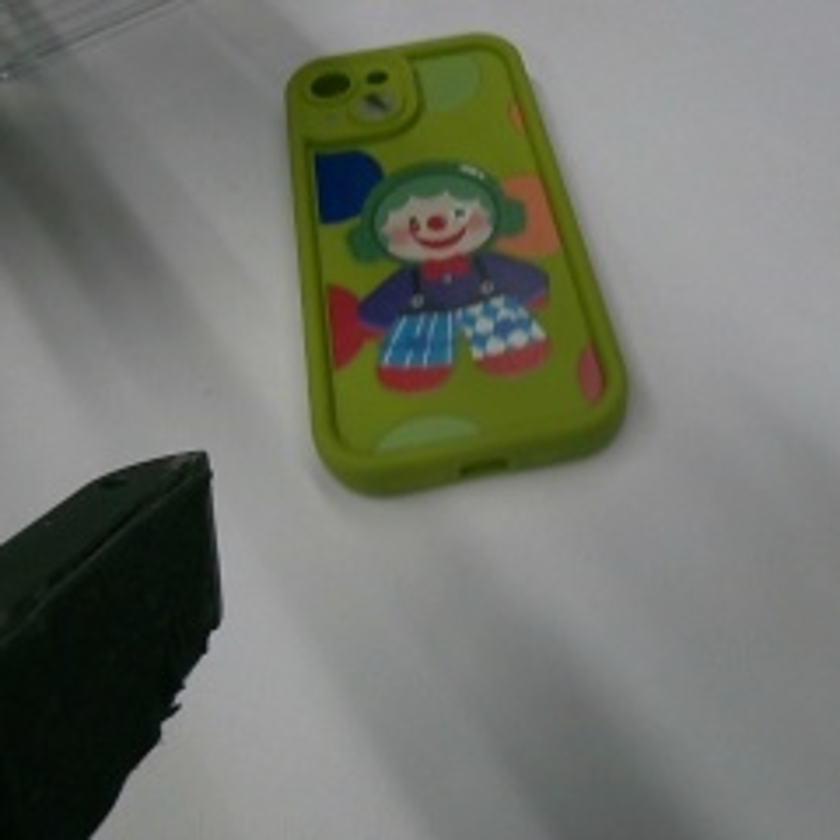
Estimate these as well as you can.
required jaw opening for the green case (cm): 7
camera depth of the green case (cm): 19
